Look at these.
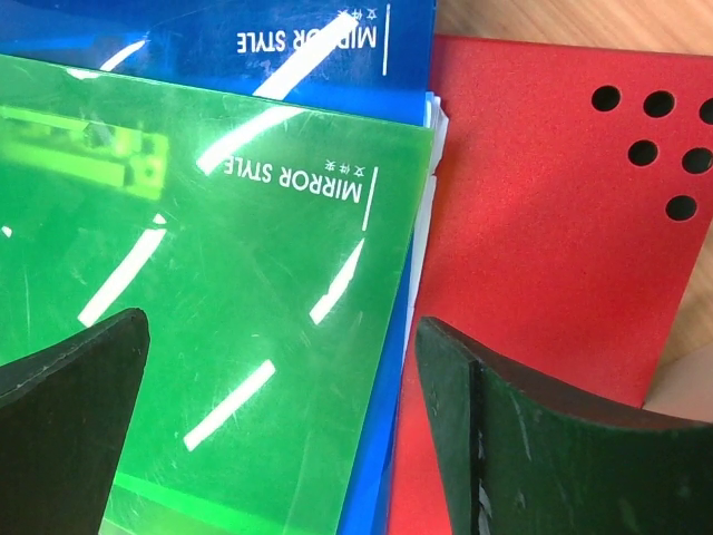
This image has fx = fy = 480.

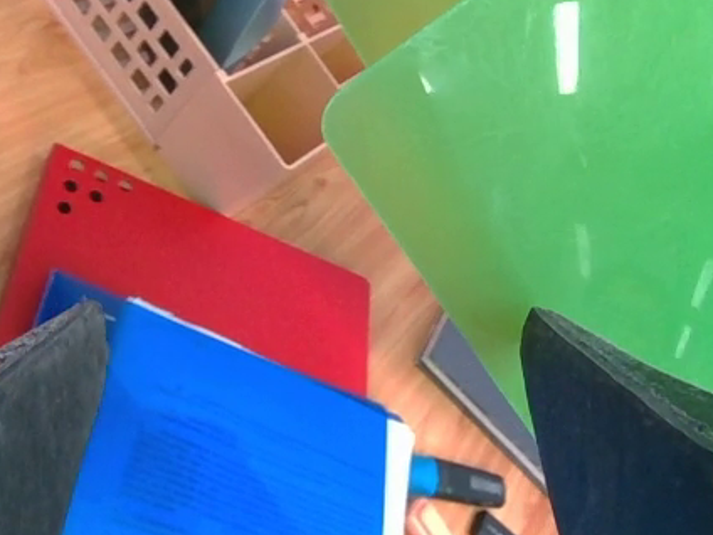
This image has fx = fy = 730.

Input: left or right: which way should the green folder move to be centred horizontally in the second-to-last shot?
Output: Right.
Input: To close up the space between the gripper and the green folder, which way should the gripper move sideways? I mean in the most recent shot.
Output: Right.
